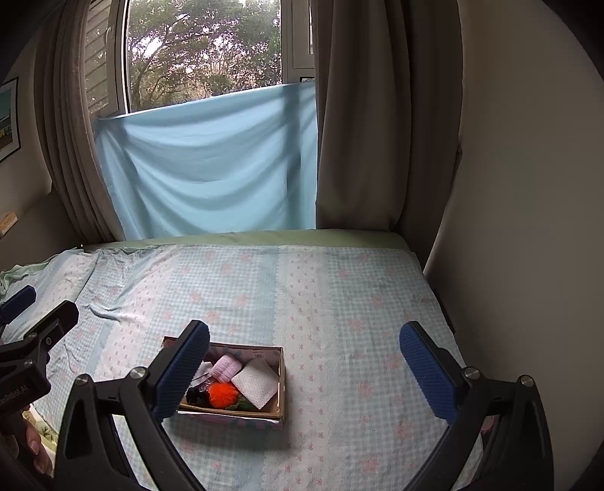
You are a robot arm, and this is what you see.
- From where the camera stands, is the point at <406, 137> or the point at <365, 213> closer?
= point at <406, 137>
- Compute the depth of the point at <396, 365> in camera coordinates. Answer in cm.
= 51.2
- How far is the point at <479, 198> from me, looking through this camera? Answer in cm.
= 59.5
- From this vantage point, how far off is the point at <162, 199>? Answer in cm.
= 107.6
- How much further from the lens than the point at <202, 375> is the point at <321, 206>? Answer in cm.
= 50.0
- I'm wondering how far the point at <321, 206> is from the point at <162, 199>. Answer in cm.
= 86.4
